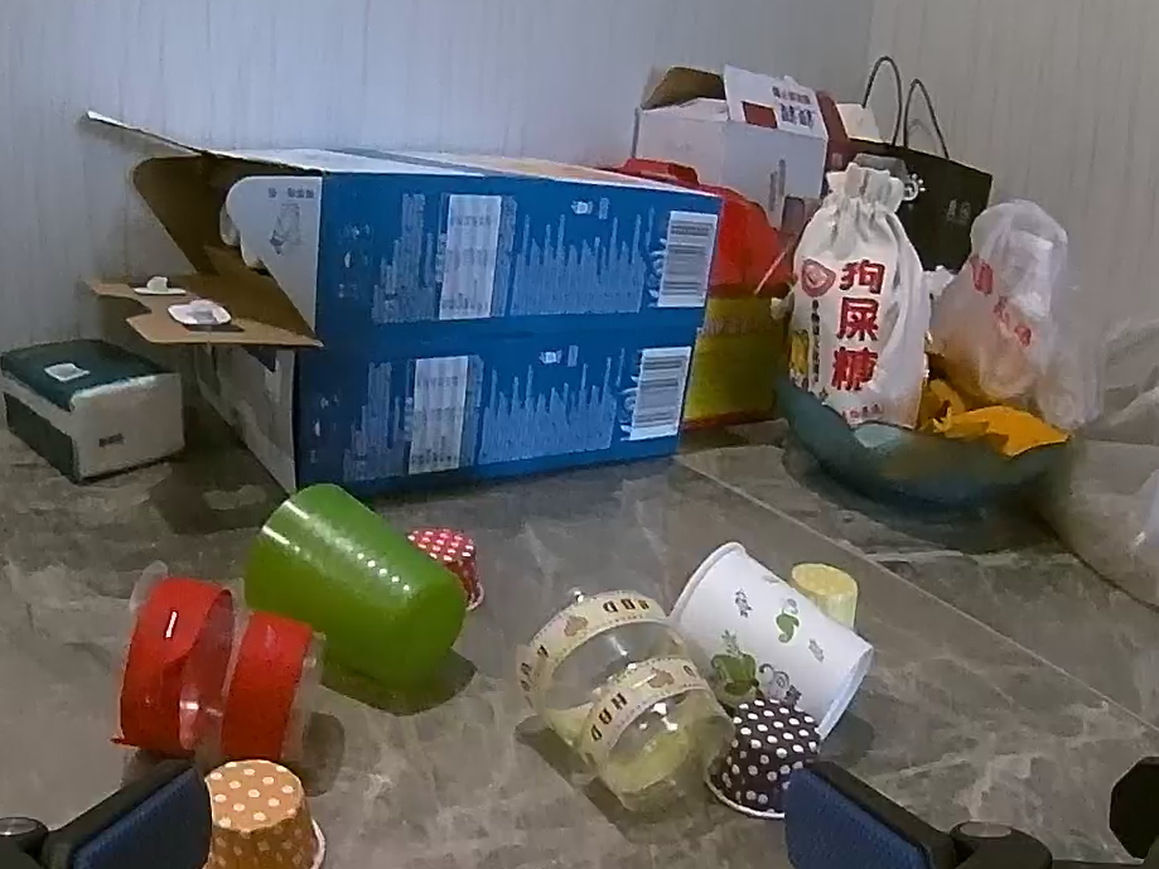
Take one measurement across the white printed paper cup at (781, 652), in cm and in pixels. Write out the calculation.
Real span: about 8.6 cm
Opposite edges: (687, 582), (850, 703)
Span in pixels = sqrt((850 - 687)^2 + (703 - 582)^2) = 203 px
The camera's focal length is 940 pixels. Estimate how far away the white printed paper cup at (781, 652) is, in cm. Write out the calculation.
Depth = focal length * real span / span in pixels = 940 * 8.6 / 203 = 39.8 cm
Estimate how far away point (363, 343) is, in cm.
52.6
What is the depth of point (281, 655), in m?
0.329
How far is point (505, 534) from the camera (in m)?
0.552
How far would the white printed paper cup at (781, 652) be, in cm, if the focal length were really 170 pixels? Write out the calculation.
Depth = focal length * real span / span in pixels = 170 * 8.6 / 203 = 7.2 cm
